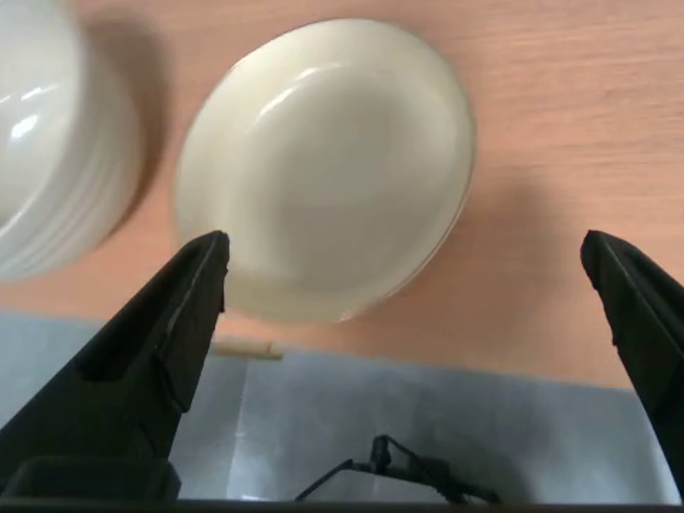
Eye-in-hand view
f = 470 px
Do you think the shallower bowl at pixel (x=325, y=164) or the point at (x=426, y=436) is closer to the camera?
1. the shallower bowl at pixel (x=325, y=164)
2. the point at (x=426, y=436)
1
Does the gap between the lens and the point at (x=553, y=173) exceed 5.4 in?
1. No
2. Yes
2
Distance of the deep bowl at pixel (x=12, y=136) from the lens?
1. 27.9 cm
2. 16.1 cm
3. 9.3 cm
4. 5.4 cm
1
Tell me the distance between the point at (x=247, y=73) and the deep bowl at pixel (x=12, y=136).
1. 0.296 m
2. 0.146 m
2
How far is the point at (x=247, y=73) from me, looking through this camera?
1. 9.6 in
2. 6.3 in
1
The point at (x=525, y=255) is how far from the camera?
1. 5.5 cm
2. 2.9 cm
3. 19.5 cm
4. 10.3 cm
3
